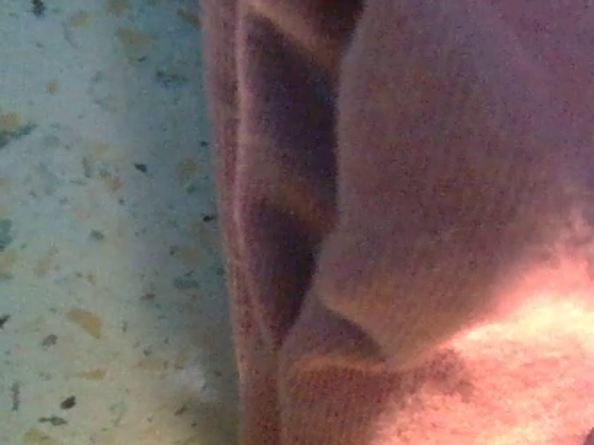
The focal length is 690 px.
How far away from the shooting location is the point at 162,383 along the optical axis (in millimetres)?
83

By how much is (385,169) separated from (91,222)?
0.103 feet

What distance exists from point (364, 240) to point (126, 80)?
1.11 inches

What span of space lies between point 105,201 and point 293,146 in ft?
0.067

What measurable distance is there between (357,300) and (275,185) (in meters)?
0.015

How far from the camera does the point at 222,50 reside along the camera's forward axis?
7.0cm

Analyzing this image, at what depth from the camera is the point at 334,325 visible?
7.1 cm

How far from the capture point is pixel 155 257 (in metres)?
0.078

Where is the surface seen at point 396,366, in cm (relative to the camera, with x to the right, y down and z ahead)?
(1.0, 1.5, 7.1)

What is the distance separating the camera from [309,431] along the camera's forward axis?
0.248 ft

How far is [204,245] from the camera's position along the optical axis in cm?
7.9

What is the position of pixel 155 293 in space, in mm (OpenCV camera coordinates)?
(-16, 8, 79)

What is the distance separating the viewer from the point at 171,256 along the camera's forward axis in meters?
0.078

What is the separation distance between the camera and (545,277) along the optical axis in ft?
0.210

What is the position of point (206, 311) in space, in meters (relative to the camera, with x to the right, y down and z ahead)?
(-0.010, 0.010, 0.082)

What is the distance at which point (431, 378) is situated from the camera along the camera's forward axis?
7.3 cm

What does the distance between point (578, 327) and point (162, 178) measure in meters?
0.047

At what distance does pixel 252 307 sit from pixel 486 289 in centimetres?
2.6
